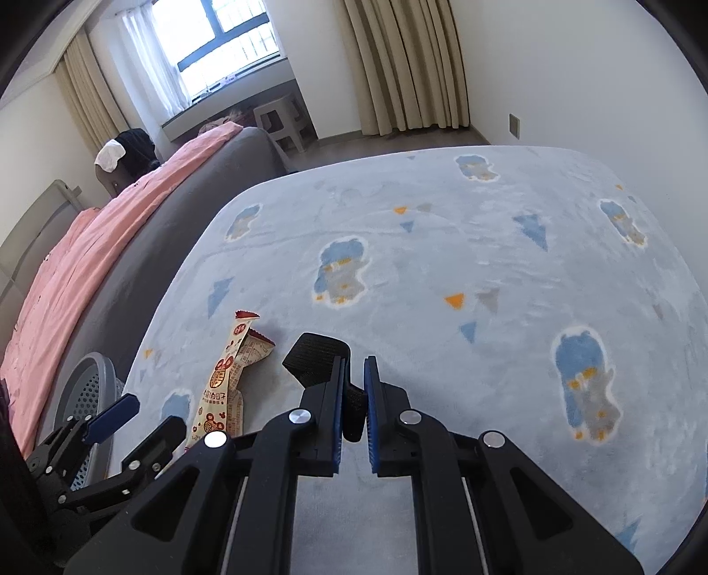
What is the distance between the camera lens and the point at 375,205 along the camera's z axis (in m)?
0.304

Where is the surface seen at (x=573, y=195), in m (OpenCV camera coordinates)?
(0.268, -0.124, 0.236)

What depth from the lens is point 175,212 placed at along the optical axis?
0.556 metres

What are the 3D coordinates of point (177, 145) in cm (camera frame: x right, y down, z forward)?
(-171.2, -145.9, 191.0)

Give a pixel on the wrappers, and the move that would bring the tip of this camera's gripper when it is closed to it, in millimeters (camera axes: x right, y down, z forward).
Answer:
(226, 376), offset (-92, 21, 43)

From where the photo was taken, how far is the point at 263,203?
39.0cm

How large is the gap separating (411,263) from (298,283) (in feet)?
0.349

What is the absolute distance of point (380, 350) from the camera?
0.623 feet

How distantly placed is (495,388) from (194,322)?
0.292 m

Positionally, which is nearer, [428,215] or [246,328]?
[246,328]

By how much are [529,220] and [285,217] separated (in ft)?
0.964

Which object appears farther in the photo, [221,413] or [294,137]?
[294,137]

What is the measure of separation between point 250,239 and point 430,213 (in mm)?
226

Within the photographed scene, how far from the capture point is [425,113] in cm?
137.8

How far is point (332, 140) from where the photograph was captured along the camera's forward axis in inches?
67.40

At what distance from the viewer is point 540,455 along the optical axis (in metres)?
0.113

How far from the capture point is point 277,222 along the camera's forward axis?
13.38 inches

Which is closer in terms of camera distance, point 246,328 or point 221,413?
point 221,413
